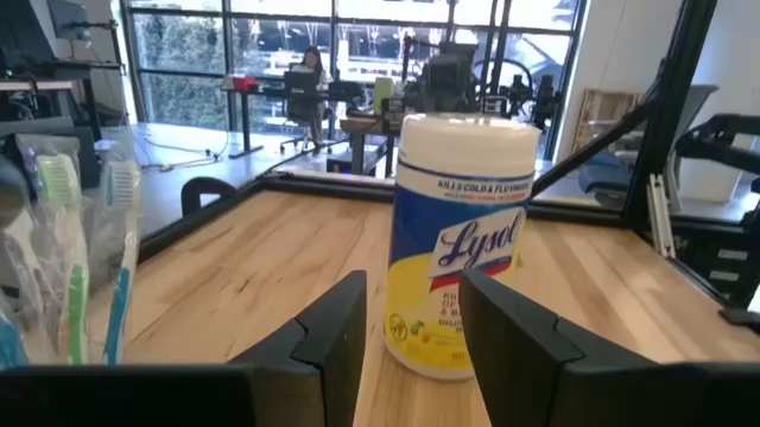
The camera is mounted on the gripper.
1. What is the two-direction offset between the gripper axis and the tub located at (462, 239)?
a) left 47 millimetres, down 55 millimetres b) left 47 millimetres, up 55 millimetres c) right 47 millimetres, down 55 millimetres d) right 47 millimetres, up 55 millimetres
c
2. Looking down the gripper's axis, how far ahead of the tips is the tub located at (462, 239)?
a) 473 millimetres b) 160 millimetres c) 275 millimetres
b
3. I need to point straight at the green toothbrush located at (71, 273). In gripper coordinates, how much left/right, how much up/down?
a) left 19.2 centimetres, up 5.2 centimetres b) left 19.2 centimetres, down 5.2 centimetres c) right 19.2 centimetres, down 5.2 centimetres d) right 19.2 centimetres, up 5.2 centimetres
b
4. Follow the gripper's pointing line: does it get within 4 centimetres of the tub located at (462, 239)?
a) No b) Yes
a
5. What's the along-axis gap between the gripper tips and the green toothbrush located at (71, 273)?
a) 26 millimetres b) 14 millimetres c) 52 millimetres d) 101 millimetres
d
